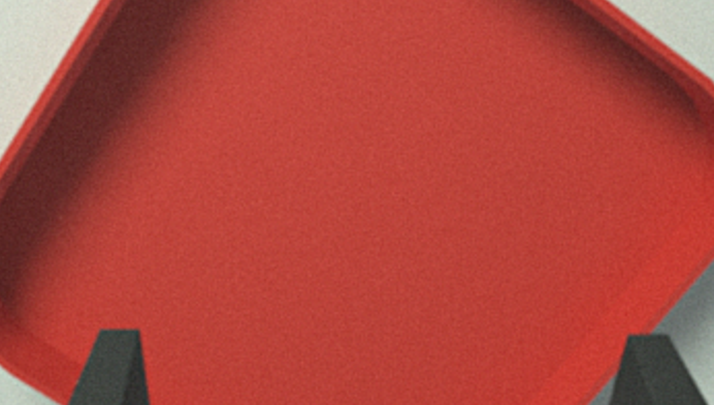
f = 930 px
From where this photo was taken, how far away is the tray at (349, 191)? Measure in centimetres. approx. 24.6 centimetres
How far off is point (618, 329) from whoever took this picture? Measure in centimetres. approx. 24.7 centimetres
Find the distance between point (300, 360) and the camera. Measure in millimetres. approx. 257 millimetres
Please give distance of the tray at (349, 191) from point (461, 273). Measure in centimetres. approx. 3.8 centimetres
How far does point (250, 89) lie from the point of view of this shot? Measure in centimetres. approx. 23.8 centimetres
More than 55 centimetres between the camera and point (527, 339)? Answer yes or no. no
